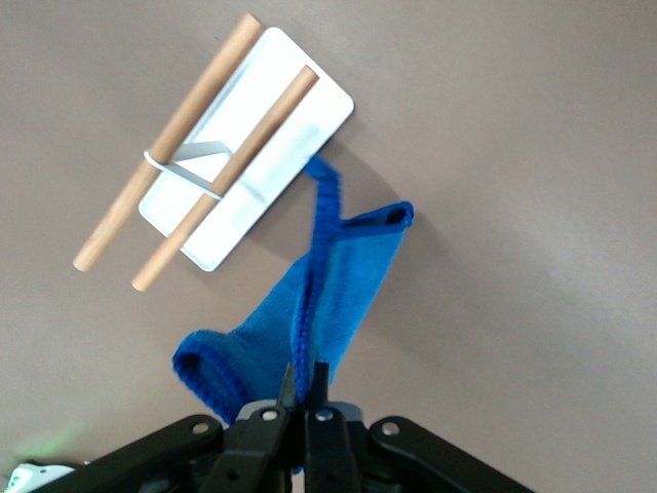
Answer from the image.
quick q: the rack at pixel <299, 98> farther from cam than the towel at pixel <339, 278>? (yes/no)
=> Yes.
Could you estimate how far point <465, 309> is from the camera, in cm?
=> Around 42.6 cm.
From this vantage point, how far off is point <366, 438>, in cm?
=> Around 11.3 cm.
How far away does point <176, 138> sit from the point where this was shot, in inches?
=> Around 11.1 in.
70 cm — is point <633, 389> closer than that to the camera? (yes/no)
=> Yes.
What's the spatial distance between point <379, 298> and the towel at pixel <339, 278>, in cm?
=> Around 27.5 cm.
